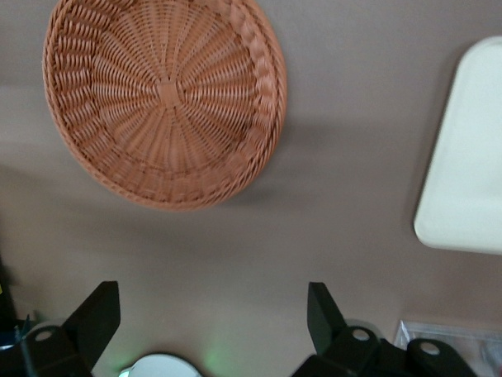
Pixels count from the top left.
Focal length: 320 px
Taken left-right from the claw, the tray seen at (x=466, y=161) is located 30.5cm right.
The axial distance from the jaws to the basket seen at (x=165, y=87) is 27.4cm.
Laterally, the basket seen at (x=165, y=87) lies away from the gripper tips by 8.2cm left.
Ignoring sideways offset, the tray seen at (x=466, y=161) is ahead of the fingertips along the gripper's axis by 25.5cm.
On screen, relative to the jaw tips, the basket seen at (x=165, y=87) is higher.
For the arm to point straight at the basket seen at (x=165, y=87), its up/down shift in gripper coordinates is 13.2cm up.
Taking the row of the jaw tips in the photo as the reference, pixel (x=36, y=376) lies below it.
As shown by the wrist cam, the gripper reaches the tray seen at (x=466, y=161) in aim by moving up.
